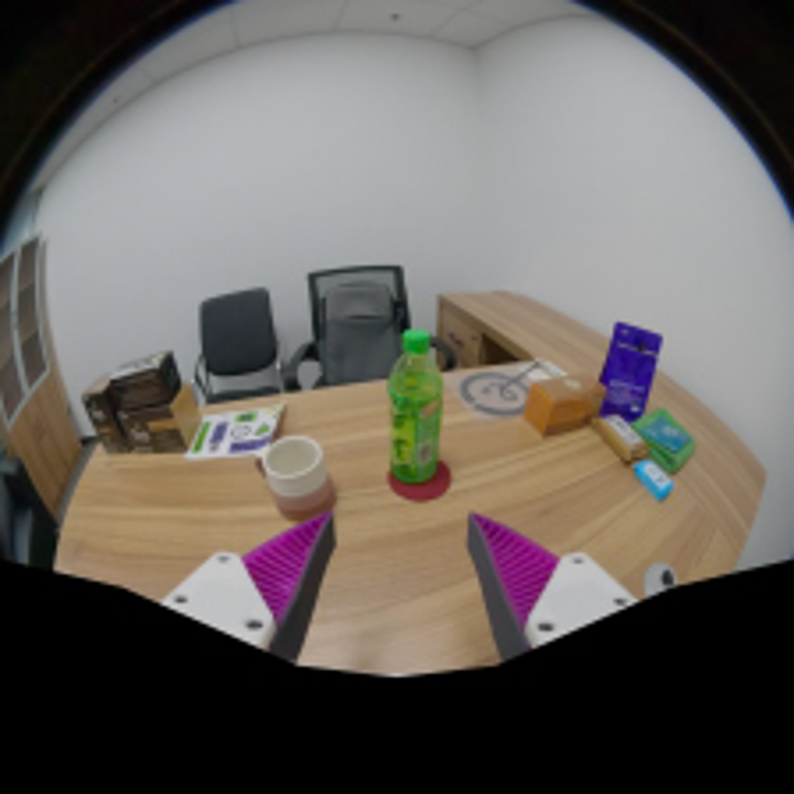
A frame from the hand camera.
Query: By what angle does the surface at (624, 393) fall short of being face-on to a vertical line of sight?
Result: Approx. 62 deg.
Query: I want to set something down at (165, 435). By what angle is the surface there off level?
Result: Approx. 90 deg.
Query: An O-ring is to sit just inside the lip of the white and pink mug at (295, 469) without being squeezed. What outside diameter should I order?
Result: Approx. 2.5 inches.
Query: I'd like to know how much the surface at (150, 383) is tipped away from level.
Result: Approx. 89 deg.
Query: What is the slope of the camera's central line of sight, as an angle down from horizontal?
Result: Approx. 31 deg.
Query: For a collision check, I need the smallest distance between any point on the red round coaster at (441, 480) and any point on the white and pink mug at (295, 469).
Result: Approx. 3.2 inches.
